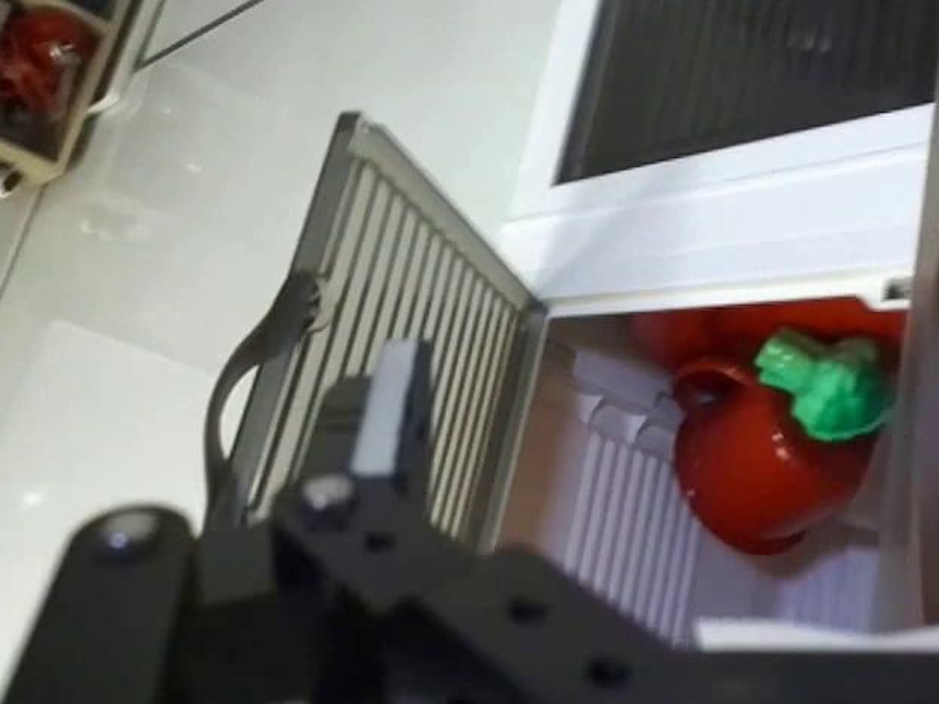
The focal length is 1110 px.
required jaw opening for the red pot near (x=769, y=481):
9 centimeters
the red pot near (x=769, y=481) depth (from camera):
58 centimeters
